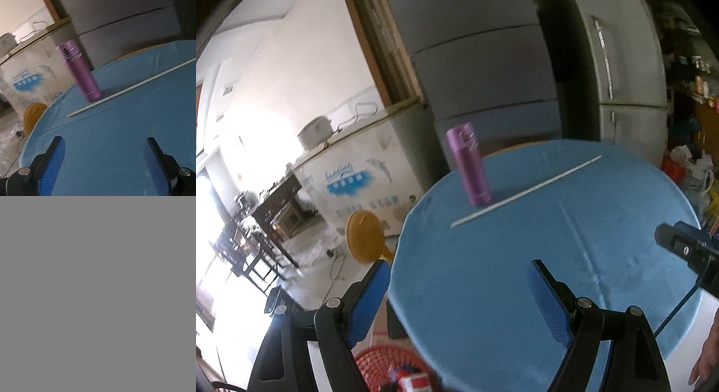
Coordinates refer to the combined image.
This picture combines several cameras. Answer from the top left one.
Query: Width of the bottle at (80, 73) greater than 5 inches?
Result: Nope.
